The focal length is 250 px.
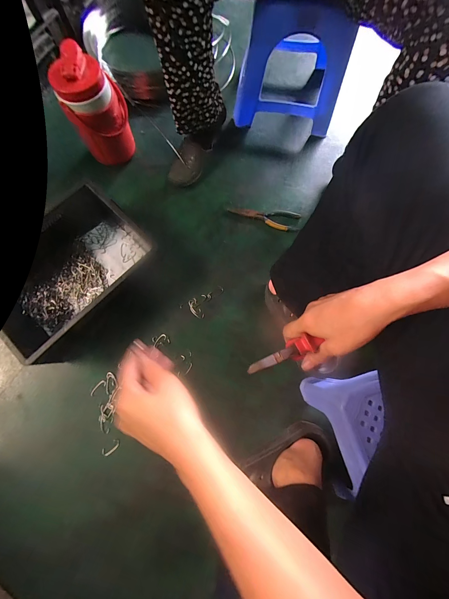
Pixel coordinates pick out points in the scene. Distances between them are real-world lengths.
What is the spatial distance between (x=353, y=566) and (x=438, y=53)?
672 mm

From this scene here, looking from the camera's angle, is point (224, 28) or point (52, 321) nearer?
point (52, 321)

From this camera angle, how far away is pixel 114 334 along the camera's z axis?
0.577 meters

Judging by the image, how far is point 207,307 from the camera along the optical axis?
23.69 inches

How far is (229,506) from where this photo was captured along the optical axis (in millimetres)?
187

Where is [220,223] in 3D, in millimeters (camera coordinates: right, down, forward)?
(-10, -205, 666)

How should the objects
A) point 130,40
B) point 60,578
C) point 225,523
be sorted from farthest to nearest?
1. point 130,40
2. point 60,578
3. point 225,523

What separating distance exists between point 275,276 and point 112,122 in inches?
20.98

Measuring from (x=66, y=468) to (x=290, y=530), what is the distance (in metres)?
0.563

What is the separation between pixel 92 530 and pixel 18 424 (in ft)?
0.914

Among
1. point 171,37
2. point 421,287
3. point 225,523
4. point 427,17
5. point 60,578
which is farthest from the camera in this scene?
point 60,578

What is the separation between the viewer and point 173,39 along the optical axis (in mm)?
434

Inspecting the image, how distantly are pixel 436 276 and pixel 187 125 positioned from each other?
1.998 feet

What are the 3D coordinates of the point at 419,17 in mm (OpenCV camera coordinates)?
(273, -395, 344)

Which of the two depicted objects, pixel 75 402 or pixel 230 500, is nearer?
pixel 230 500

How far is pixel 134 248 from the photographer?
0.637 meters

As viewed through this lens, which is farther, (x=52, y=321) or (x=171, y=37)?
(x=52, y=321)

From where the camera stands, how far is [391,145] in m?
0.274

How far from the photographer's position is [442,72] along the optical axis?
355 mm

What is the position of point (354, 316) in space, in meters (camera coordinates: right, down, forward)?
(0.129, 0.016, 0.243)

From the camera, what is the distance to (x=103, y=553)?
0.497 metres

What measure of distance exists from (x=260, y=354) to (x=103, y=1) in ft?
4.041

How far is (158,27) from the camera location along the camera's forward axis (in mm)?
412
